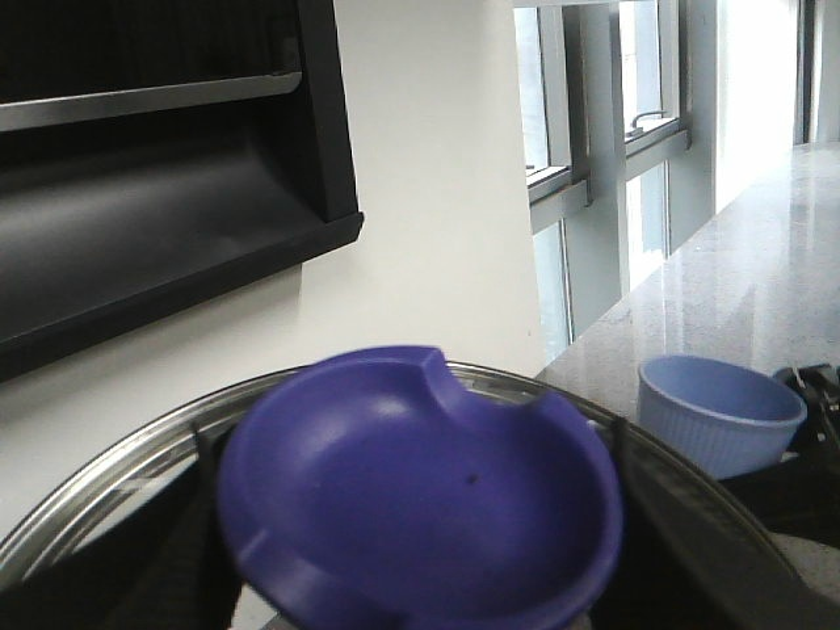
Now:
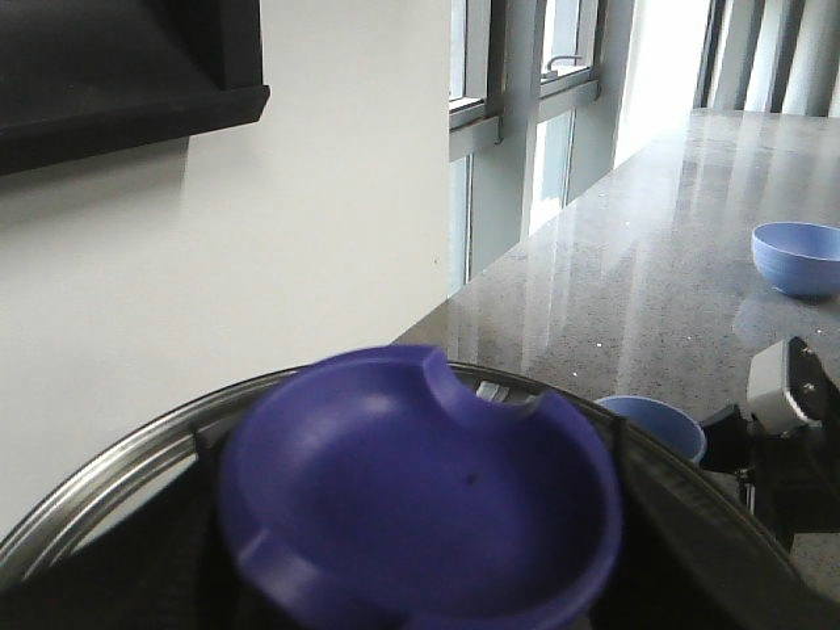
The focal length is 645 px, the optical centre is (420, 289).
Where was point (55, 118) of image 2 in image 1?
[203, 268]
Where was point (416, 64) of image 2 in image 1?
[492, 161]
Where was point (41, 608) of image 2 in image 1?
on the gripper
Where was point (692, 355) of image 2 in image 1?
hidden
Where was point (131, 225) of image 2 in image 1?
[261, 337]
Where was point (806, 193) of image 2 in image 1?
out of view
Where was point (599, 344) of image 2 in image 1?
hidden
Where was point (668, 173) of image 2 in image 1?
[770, 218]
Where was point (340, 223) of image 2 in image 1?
[435, 311]
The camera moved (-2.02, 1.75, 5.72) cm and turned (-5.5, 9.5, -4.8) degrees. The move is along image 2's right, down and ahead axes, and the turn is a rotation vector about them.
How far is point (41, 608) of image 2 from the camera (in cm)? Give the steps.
In image 1: it moves with the camera, so can't triangulate
Depth by eye ≈ 6.1 cm
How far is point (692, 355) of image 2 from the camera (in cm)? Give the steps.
In image 1: hidden, so can't triangulate
Depth by eye ≈ 75.0 cm
